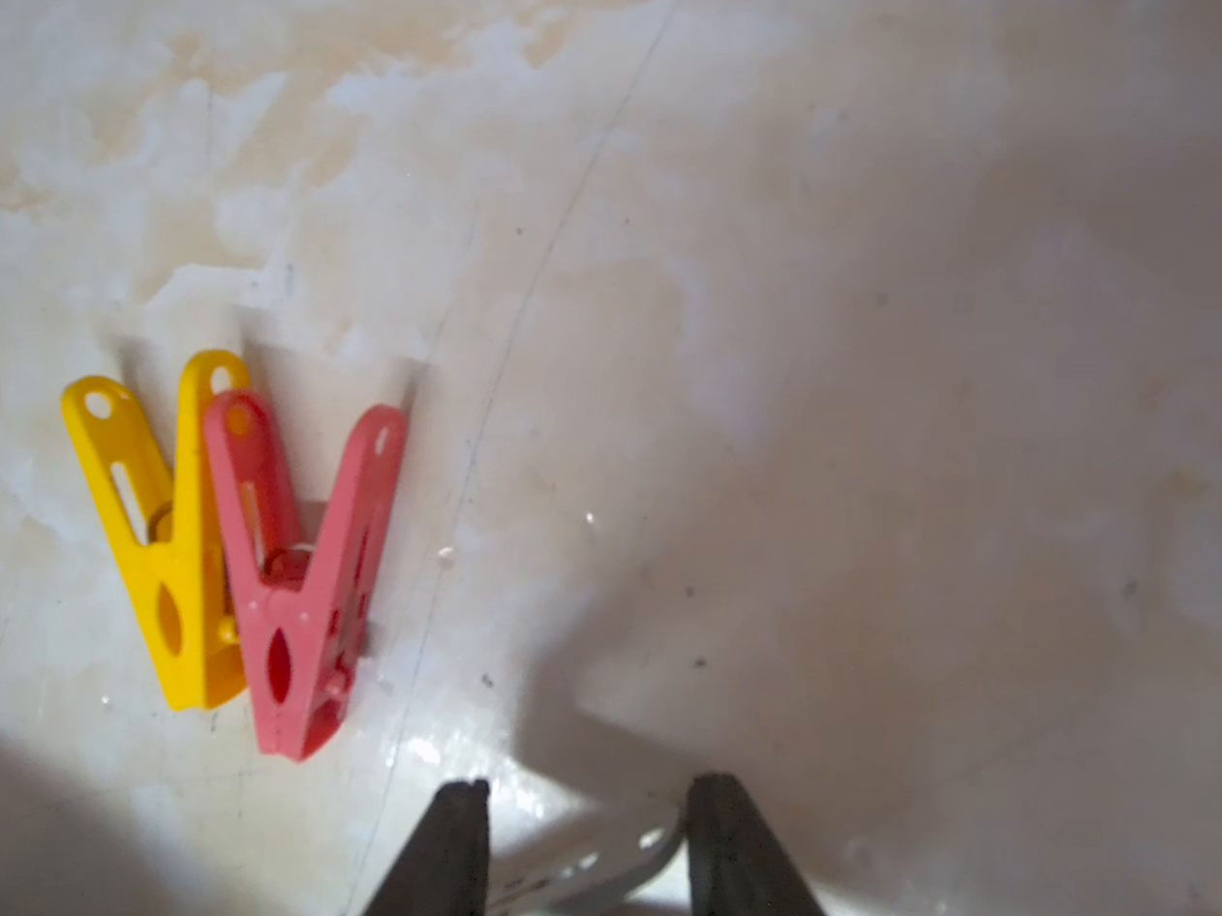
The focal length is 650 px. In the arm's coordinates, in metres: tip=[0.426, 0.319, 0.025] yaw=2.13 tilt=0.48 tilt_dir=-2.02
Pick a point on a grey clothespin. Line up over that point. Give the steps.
Grey clothespin: at (597, 857)
Spot straight below the gripper: (624, 802)
Error right in the picture ~ -0.004 m
Error up in the picture ~ -0.008 m
Picture right, in the arm's axes = (cos(yaw), sin(yaw)) = (cos(2.13), sin(2.13)) = (-0.531, 0.848)
Picture up, in the arm's axes = (-sin(yaw), cos(yaw)) = (-0.848, -0.531)
Move = error right * picture right + error up * picture up = -0.004 * (-0.531, 0.848) + (-0.008) * (-0.848, -0.531) = (0.009, 0.001) m
New position = tip + move = (0.426, 0.319) + (0.009, 0.001) = (0.435, 0.320) m
Distance to move = sqrt(0.009**2 + 0.001**2) = 0.009 m
Lined up before the move (within 0.02 m)? 0.009 < 0.02, so yes
